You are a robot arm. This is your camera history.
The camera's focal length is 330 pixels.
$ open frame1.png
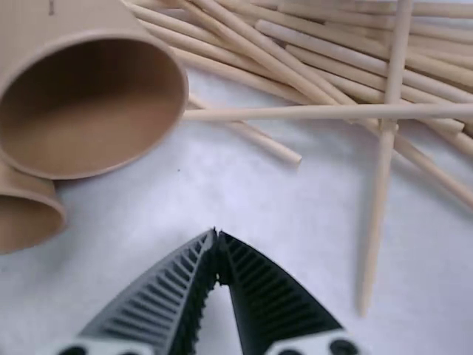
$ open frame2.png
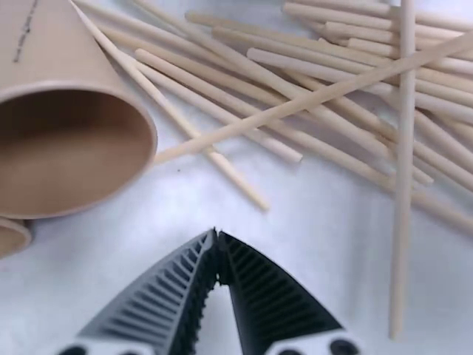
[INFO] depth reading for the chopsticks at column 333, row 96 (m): 0.148
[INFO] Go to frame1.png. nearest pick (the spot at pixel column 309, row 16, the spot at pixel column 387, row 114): spot at pixel column 387, row 114
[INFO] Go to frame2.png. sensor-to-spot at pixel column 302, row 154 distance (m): 0.148
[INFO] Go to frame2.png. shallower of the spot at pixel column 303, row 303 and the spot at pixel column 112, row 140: spot at pixel column 303, row 303
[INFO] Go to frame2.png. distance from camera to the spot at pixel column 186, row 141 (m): 0.162
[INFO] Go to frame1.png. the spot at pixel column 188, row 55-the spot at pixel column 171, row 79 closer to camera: spot at pixel column 171, row 79
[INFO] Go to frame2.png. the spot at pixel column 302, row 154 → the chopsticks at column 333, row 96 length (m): 0.029
